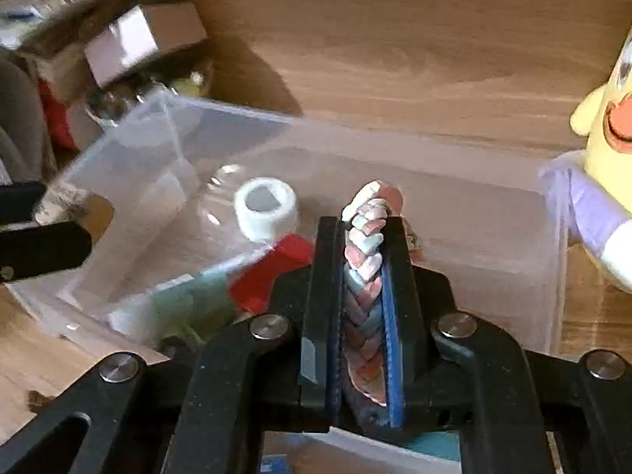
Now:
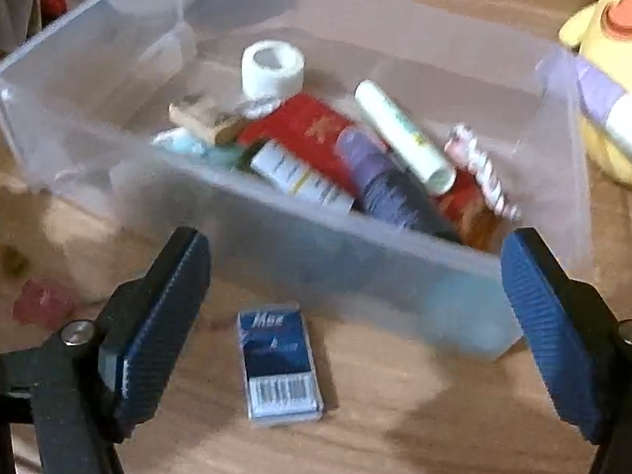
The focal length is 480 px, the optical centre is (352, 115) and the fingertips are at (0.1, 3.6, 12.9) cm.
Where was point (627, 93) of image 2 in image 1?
[627, 219]
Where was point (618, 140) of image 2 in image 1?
[615, 274]
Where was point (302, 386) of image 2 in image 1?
out of view
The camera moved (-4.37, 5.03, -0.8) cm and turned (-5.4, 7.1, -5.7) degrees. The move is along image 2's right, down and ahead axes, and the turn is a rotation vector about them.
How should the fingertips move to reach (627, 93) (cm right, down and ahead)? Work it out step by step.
Match in image 1: (627, 219)
Lens distortion: too large to triangulate
Estimated depth ≈ 21.2 cm
Right of the camera ≈ 13.8 cm
Down from the camera ≈ -1.1 cm
From the fingertips = (right, down, depth) - fingertips = (13.8, -1.1, 21.2) - (0.1, 3.6, 12.9) = (13.7, -4.7, 8.3) cm
Between the fingers? no
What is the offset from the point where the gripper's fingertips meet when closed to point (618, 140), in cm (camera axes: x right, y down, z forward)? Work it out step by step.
Match in image 1: (615, 274)
Lens distortion: too large to triangulate
Estimated depth ≈ 21.1 cm
Right of the camera ≈ 13.2 cm
Down from the camera ≈ 1.2 cm
From the fingertips = (right, down, depth) - fingertips = (13.2, 1.2, 21.1) - (0.1, 3.6, 12.9) = (13.1, -2.4, 8.2) cm
Between the fingers? no
